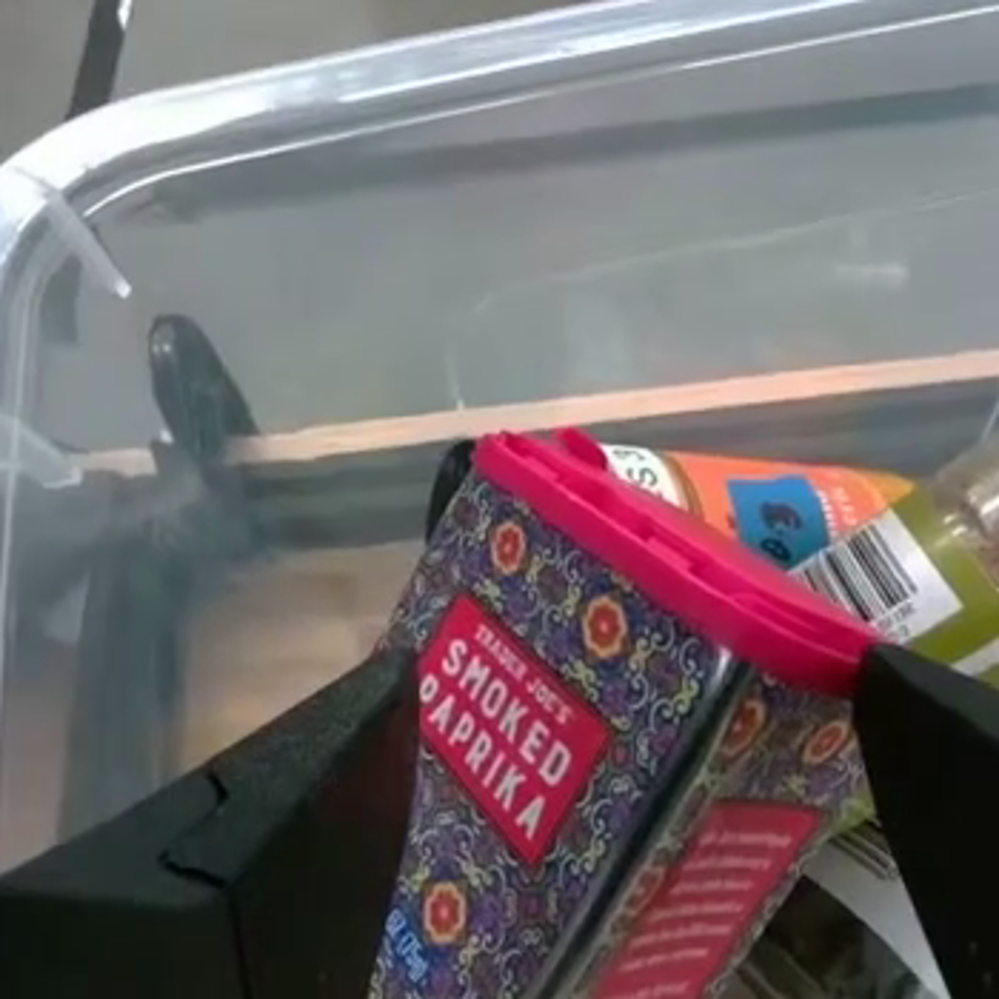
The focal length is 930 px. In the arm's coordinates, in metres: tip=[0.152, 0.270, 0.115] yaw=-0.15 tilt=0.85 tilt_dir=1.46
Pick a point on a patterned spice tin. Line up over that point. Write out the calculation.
Patterned spice tin: at (643, 769)
Going straight down, the gripper lands at: (637, 699)
Offset right in the image: about 0.001 m
Offset up in the image: about -0.008 m
Image right, in the arm's axes = (cos(yaw), sin(yaw)) = (cos(-0.15), sin(-0.15)) = (0.989, -0.149)
Image up, in the arm's axes = (-sin(yaw), cos(yaw)) = (0.149, 0.989)
Move = offset right * image right + offset up * image up = 0.001 * (0.989, -0.149) + (-0.008) * (0.149, 0.989) = (0.000, -0.008) m
Goal = tip + move = (0.152, 0.270) + (0.000, -0.008) = (0.152, 0.262) m
Length of the move = sqrt(0.000^2 + (-0.008)^2) = 0.008 m
Lined up already (within 0.02 m)? 0.008 < 0.02, so yes
